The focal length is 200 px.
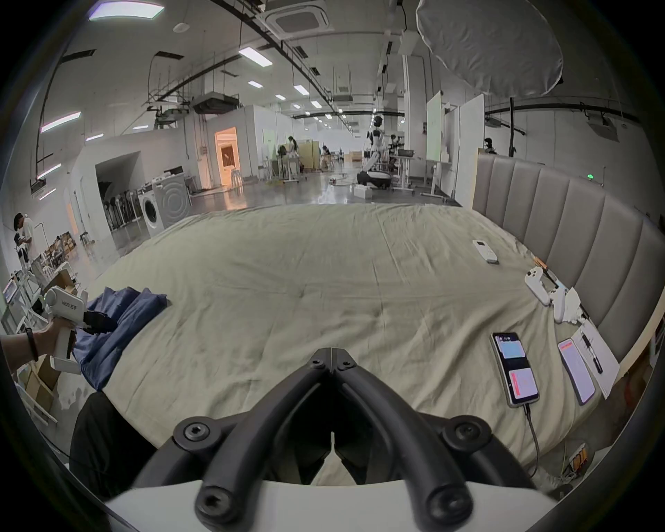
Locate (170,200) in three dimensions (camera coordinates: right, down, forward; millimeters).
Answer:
(-2172, -882, 1946)

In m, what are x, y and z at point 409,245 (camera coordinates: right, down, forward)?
(0.242, -0.065, 0.588)

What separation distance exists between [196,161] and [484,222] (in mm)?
7947

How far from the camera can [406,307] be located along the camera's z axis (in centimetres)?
36.9

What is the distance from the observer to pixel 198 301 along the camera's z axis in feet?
1.299

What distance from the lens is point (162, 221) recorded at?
1.889 m

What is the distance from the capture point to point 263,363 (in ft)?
0.900

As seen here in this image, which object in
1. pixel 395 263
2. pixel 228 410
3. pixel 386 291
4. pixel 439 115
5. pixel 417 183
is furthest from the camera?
pixel 417 183

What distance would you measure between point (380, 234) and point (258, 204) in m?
3.285

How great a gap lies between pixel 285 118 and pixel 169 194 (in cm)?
579.4

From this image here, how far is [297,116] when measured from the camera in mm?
5574

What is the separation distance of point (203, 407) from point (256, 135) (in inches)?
289.36

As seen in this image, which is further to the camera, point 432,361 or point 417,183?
point 417,183

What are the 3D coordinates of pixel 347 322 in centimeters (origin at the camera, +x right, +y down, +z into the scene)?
(2.8, 10.3, 34.6)

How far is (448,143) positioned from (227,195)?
5.338 m

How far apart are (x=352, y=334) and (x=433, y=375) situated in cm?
15.1

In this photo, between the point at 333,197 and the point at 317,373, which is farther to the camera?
the point at 333,197

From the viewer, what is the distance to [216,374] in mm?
247

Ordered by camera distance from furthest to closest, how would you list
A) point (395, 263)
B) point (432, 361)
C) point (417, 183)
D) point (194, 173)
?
point (194, 173) > point (417, 183) > point (395, 263) > point (432, 361)

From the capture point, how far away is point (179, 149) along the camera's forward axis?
488.1 centimetres

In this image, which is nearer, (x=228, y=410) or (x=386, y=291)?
(x=228, y=410)

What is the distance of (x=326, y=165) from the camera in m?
6.062

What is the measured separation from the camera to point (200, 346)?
291 millimetres
